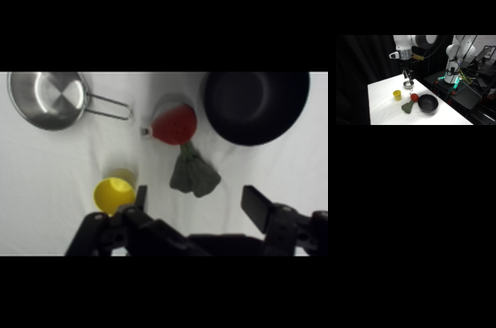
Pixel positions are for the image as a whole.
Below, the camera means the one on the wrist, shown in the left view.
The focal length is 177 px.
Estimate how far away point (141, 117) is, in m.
0.362
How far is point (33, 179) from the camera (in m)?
0.397
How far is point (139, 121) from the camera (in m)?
0.365
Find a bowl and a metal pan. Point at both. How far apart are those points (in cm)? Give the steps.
Bowl: at (255, 106), depth ≈ 35.7 cm
Metal pan: at (46, 98), depth ≈ 34.3 cm
Offset in the image plane ≈ 41.3 cm
Depth offset = 35.7 - 34.3 = 1.4 cm
Straight-line distance = √(offset in the image plane² + depth offset²) = √(41.3² + 1.4²) = 41.3 cm
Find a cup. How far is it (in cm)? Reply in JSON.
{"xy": [113, 193], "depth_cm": 40.2}
